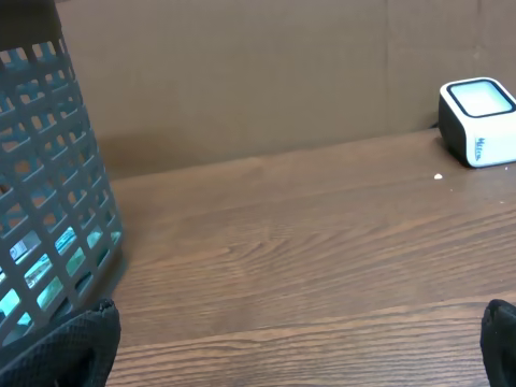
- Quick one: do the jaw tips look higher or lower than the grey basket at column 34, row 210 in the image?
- The jaw tips are lower in the image.
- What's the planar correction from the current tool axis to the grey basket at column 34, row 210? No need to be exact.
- To line the gripper up with the grey basket at column 34, row 210 in its own frame, it should move 21cm to the left and 6cm down.
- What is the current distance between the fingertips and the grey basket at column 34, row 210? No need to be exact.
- The gap from the gripper tips to the grey basket at column 34, row 210 is around 27cm.
